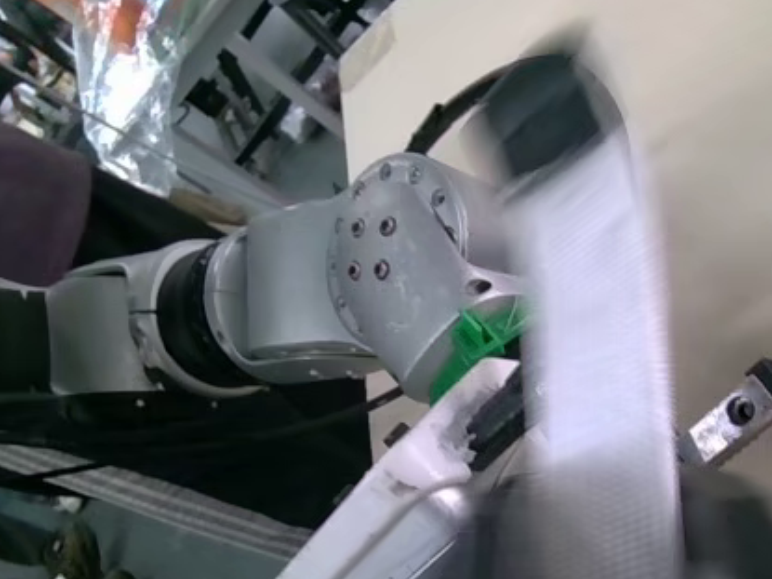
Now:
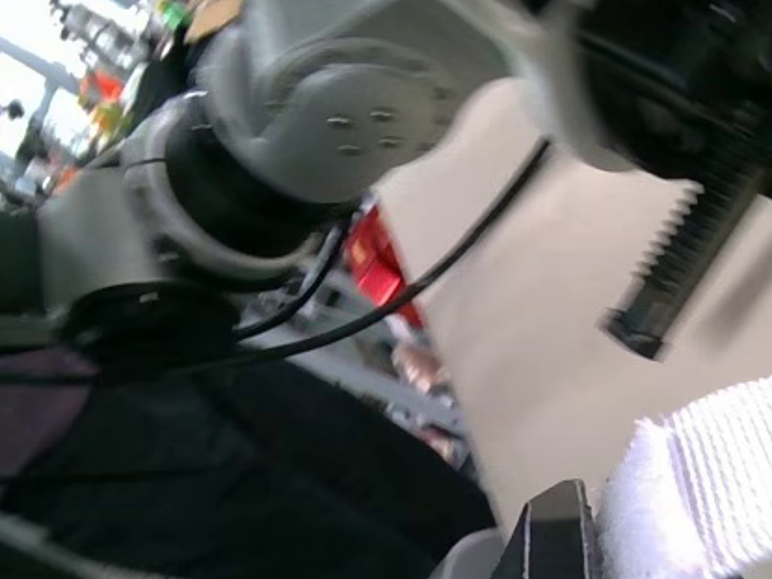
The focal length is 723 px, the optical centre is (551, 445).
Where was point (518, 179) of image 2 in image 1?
hidden
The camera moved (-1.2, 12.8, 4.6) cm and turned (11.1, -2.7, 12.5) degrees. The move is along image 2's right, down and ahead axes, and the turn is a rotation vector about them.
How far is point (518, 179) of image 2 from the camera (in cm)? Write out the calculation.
Match in image 1: hidden, so can't triangulate
Depth by eye: about 28.8 cm
